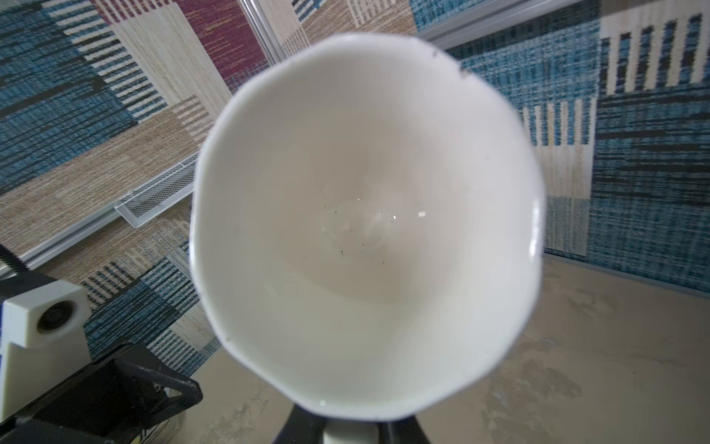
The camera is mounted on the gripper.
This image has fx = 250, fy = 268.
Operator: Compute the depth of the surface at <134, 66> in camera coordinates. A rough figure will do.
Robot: 53 centimeters
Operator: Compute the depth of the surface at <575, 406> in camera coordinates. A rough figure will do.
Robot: 30 centimeters
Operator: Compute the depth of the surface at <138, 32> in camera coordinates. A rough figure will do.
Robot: 52 centimeters
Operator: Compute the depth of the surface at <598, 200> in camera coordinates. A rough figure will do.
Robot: 37 centimeters
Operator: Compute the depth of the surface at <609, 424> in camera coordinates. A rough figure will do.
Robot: 28 centimeters
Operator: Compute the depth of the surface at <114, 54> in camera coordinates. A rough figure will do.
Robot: 51 centimeters
